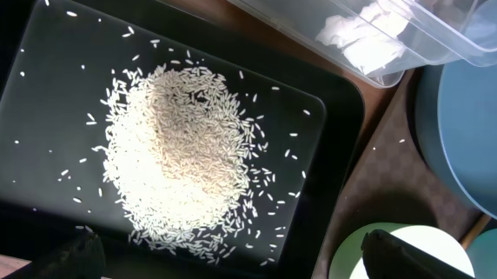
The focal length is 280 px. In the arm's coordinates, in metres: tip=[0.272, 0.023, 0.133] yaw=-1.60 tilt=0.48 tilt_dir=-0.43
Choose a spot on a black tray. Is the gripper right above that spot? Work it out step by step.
Black tray: at (6, 229)
Going straight down, the gripper lands at: (196, 184)
Error right in the image ~ -0.135 m
Error up in the image ~ -0.029 m
Image right, in the arm's axes = (cos(yaw), sin(yaw)) = (cos(-1.60), sin(-1.60)) = (-0.029, -1.000)
Image up, in the arm's axes = (-sin(yaw), cos(yaw)) = (1.000, -0.029)
Move = error right * image right + error up * image up = -0.135 * (-0.029, -1.000) + (-0.029) * (1.000, -0.029) = (-0.025, 0.136) m
Target = tip + move = (0.272, 0.023) + (-0.025, 0.136) = (0.247, 0.159) m
Length of the move = sqrt((-0.025)**2 + 0.136**2) = 0.138 m
Lined up (within 0.02 m)? 0.138 >= 0.02, so no
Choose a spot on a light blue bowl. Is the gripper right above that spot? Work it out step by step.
Light blue bowl: at (461, 95)
Going straight down, the gripper lands at: (196, 184)
Error right in the image ~ 0.259 m
Error up in the image ~ 0.085 m
Image right, in the arm's axes = (cos(yaw), sin(yaw)) = (cos(-1.60), sin(-1.60)) = (-0.029, -1.000)
Image up, in the arm's axes = (-sin(yaw), cos(yaw)) = (1.000, -0.029)
Move = error right * image right + error up * image up = 0.259 * (-0.029, -1.000) + 0.085 * (1.000, -0.029) = (0.077, -0.261) m
Target = tip + move = (0.272, 0.023) + (0.077, -0.261) = (0.349, -0.238) m
Length of the move = sqrt(0.077**2 + (-0.261)**2) = 0.272 m
Lined up (within 0.02 m)? 0.272 >= 0.02, so no
